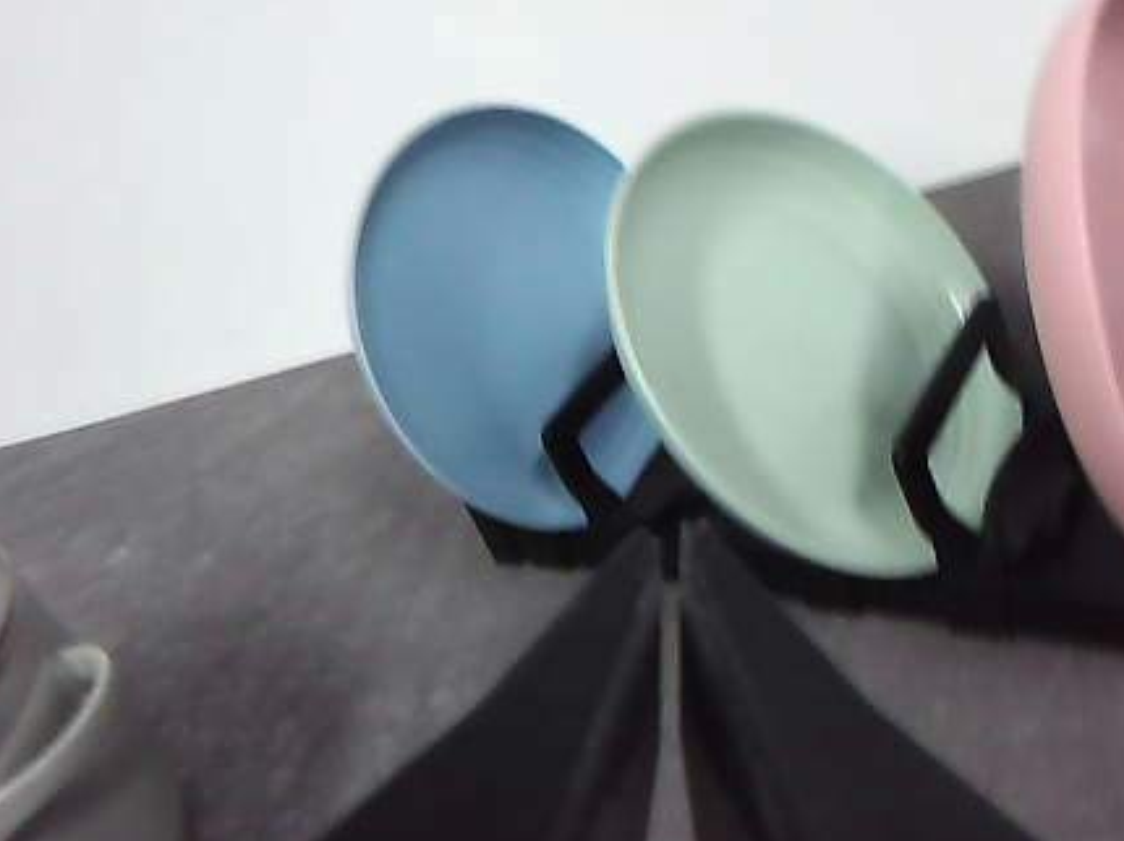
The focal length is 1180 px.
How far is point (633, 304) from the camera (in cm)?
43.8
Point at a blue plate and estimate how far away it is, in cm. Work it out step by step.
Pixel: (482, 228)
Endpoints: (469, 503), (494, 107)
Size in the image = √((494 - 469)² + (503 - 107)²) = 397 px
Real size ≈ 18.6 cm
Depth = focal length · real size / size in the image = 1180 · 18.6 / 397 = 55.3 cm
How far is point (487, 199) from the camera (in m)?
0.570
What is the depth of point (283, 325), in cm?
89.1
